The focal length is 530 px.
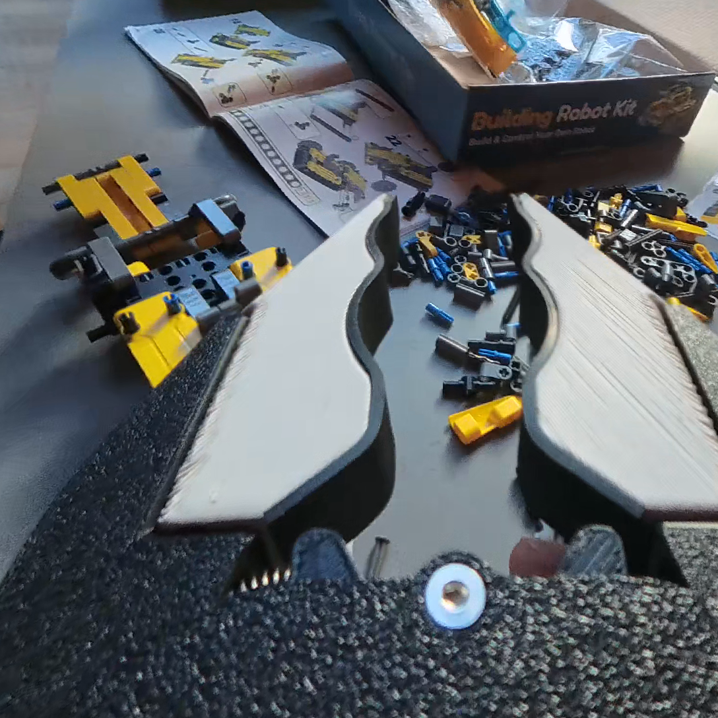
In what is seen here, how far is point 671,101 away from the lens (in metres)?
0.34

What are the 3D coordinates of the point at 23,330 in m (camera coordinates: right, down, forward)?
(-0.147, -0.020, 0.281)

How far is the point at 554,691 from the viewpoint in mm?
49

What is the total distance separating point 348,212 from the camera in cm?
32.6

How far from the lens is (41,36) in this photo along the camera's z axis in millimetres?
2116

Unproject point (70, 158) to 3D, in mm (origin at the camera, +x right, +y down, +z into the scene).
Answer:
(-178, -135, 364)

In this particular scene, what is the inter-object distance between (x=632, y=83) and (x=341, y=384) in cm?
36.2

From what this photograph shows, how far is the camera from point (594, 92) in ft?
1.03

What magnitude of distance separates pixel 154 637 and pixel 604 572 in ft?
0.15

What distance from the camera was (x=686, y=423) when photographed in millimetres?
70

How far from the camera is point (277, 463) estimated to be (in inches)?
2.97

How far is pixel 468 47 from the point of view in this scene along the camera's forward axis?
0.37 m

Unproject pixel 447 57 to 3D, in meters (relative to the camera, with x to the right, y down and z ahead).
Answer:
(0.074, -0.251, 0.393)

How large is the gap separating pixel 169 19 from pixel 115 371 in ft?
1.37

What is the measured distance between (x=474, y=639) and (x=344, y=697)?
0.01 m

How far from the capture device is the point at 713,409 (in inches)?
2.77
